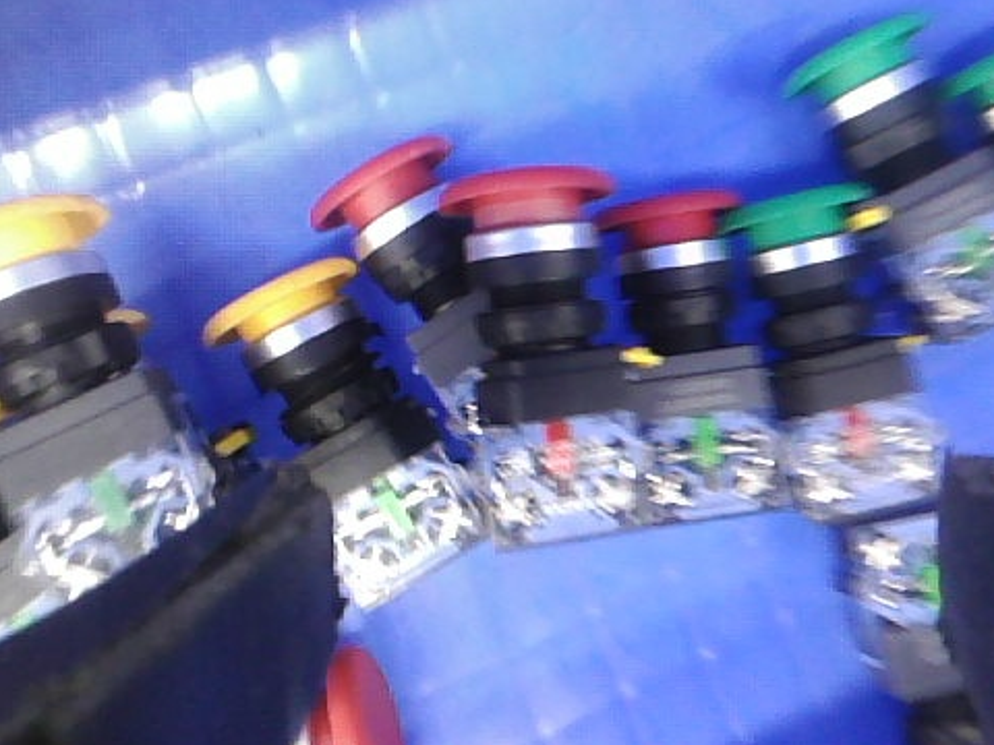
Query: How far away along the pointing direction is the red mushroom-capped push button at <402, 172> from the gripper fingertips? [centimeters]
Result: 13.2
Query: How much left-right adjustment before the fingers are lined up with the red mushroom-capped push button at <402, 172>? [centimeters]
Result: left by 4.9
